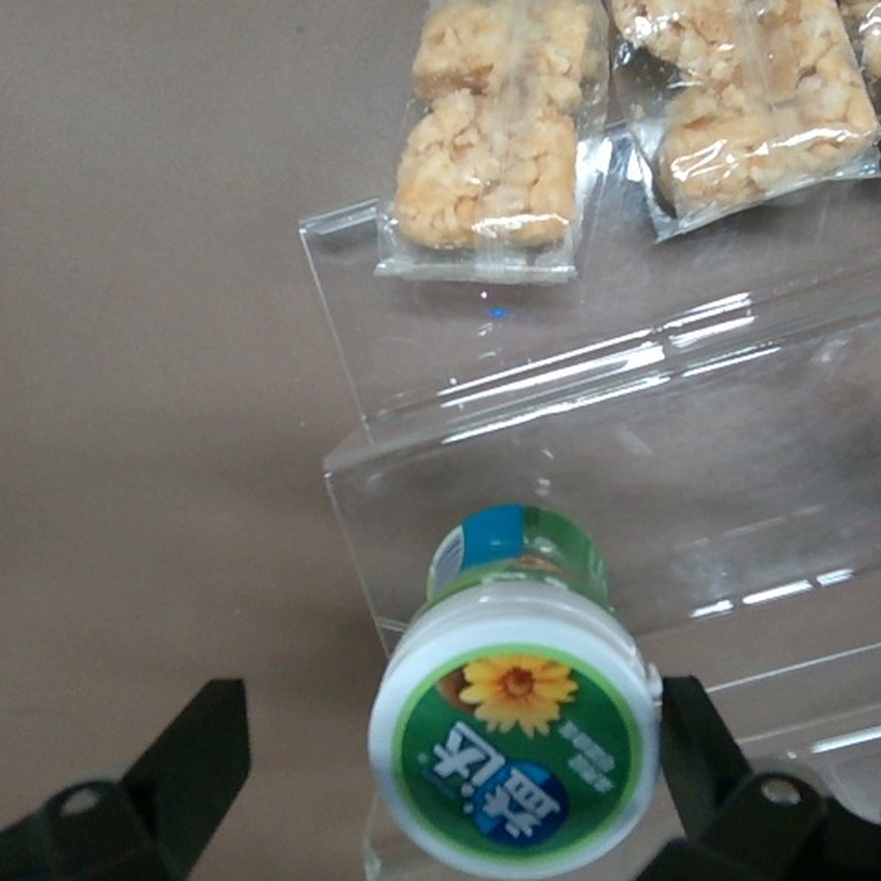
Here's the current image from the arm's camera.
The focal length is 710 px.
What is the separation between the fingertips and the lid @ (x=516, y=753)? I need it in centimeters. Roughly is fine. Don't use digits.
Three centimetres
